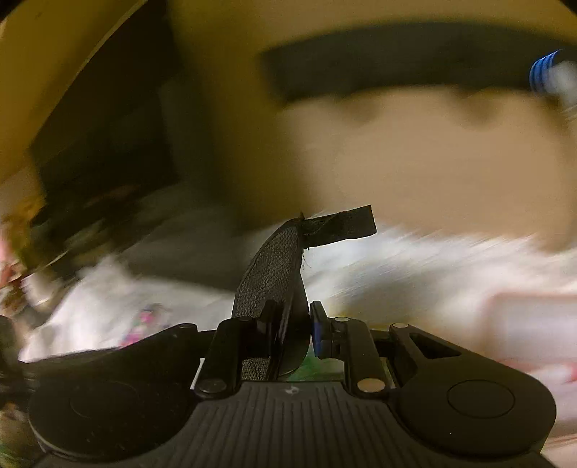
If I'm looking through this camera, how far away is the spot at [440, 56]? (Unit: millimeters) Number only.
199
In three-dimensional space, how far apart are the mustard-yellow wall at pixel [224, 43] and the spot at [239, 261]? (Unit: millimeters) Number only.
320
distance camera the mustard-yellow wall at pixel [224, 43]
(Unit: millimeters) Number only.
280
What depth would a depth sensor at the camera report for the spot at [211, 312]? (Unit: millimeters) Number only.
427
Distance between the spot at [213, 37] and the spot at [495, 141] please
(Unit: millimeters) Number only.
384
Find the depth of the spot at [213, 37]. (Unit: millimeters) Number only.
278
